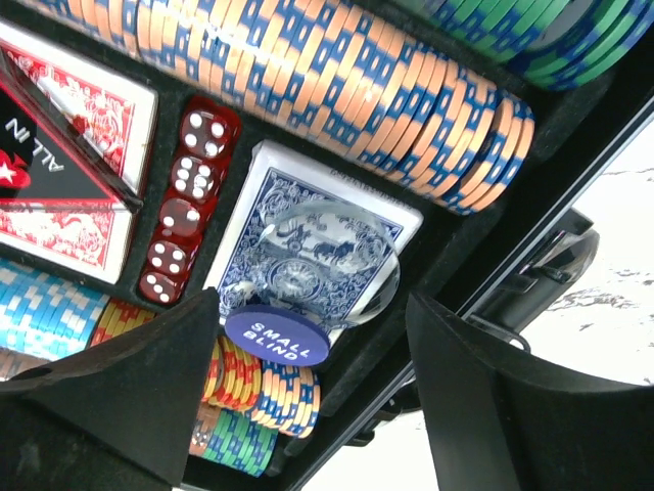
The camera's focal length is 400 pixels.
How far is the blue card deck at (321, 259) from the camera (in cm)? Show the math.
Real size: about 7.0 cm
Endpoints: (228, 225), (396, 287)
Apparent size = sqrt((396 - 228)^2 + (287 - 225)^2) = 179 px
Distance from the camera = focal length * real size / apparent size = 400 * 7.0 / 179 = 15.6 cm
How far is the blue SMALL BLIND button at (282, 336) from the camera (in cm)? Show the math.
Real size: about 4.7 cm
Endpoints: (226, 321), (330, 349)
Apparent size = sqrt((330 - 226)^2 + (349 - 321)^2) = 108 px
Distance from the camera = focal length * real size / apparent size = 400 * 4.7 / 108 = 17.4 cm
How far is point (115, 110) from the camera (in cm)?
13.2
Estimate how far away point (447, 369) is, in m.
0.101
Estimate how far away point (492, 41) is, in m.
0.102
